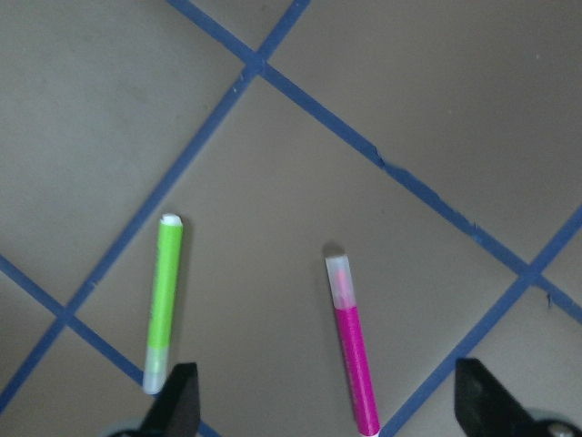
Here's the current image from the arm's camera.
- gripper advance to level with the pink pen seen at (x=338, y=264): 13.6 cm
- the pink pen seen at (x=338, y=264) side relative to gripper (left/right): right
